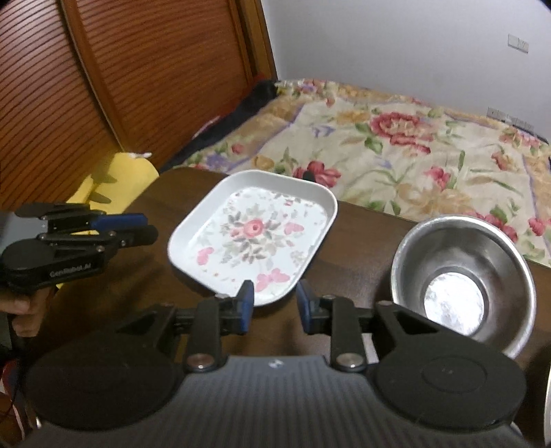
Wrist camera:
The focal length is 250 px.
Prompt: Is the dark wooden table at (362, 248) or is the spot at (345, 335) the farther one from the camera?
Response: the dark wooden table at (362, 248)

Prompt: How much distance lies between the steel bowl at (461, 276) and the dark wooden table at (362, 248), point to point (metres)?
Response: 0.100 m

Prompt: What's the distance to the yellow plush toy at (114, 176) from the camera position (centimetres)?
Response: 58.6 cm

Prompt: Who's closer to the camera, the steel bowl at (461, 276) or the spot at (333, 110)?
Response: the steel bowl at (461, 276)

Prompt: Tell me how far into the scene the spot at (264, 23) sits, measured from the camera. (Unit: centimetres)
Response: 160.7 cm

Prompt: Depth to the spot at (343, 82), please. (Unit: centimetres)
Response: 173.3 cm

